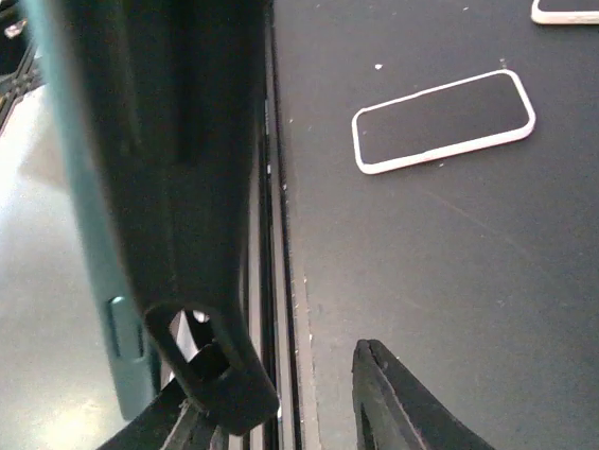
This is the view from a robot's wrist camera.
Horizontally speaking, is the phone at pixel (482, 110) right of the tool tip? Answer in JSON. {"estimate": true}
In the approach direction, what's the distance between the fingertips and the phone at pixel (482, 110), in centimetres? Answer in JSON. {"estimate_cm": 30.1}
